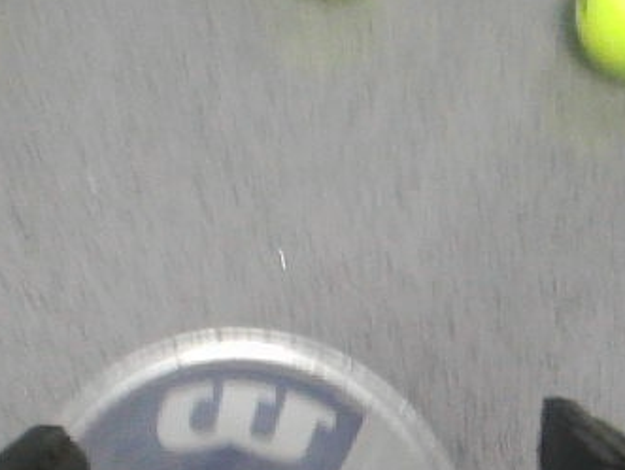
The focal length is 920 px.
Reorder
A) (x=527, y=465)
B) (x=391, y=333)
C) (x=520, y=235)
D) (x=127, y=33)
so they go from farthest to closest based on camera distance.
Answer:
(x=127, y=33) → (x=520, y=235) → (x=391, y=333) → (x=527, y=465)

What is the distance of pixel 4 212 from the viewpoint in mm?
411

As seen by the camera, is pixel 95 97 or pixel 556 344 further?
pixel 95 97

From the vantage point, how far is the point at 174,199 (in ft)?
1.396

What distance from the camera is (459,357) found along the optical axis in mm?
399

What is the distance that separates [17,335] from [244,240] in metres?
0.105

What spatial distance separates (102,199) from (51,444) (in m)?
0.325

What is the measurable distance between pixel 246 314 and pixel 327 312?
36 millimetres

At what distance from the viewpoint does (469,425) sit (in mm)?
384

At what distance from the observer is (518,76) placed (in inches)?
19.29

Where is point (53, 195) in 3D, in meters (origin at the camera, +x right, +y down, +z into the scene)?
(-0.117, -0.018, 0.419)

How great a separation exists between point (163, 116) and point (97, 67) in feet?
0.143

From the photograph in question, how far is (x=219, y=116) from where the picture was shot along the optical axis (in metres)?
0.454

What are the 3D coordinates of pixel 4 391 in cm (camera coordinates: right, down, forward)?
(-12.3, 6.3, 36.8)

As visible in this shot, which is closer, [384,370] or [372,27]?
[384,370]

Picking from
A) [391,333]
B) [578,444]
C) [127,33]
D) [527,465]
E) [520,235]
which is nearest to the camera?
[578,444]

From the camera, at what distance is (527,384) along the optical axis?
0.397m

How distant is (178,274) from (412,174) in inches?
4.91

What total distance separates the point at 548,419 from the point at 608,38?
0.397 m

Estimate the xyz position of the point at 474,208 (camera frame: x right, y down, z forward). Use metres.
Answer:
(0.078, -0.013, 0.442)

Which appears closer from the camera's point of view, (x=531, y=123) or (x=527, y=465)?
(x=527, y=465)

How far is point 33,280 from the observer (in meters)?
0.396

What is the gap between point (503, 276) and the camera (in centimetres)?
42.4
